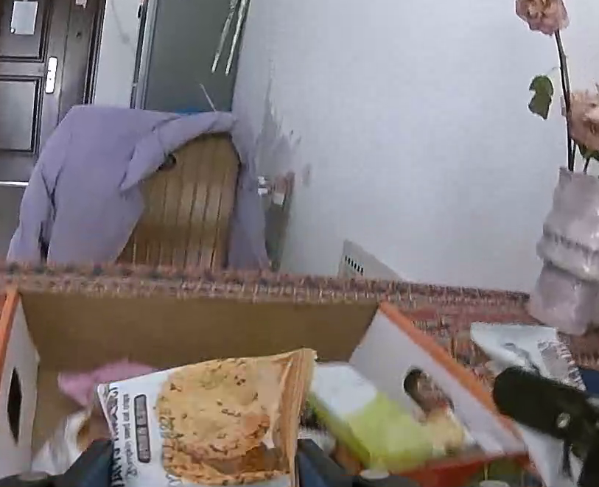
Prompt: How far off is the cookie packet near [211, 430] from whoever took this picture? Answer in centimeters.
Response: 14.3 centimeters from the camera.

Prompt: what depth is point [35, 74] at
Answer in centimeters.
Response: About 409.9 centimeters from the camera.

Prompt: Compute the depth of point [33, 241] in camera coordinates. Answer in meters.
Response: 1.151 meters or so.

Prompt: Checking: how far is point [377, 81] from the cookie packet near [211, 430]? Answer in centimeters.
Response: Best guess: 162.1 centimeters.

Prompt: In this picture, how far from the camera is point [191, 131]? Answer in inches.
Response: That's 48.1 inches.

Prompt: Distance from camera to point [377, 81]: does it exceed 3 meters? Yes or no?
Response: no

